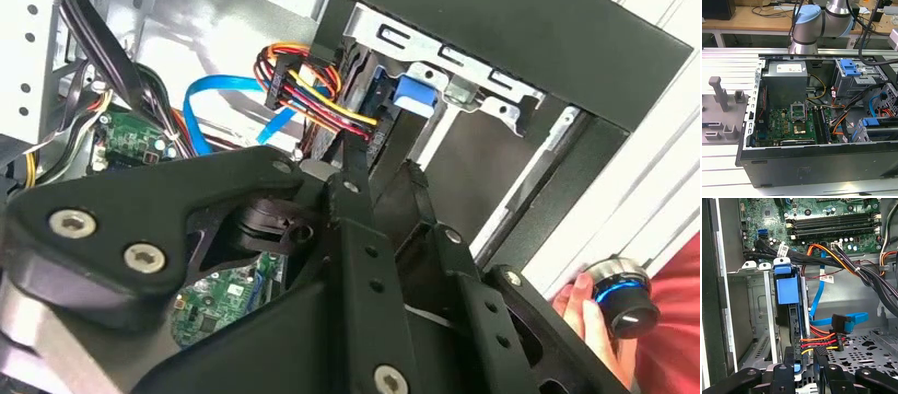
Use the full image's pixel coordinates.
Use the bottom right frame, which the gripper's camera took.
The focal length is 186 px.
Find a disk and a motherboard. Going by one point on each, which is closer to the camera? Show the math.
Disk: pixel (793, 323), depth: about 19.8 cm
Motherboard: pixel (831, 198), depth: about 32.3 cm
Compare the depths: 19.8 < 32.3
Answer: disk
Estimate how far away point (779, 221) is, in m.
0.329
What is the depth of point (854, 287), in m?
0.347
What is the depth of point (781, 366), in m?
0.115
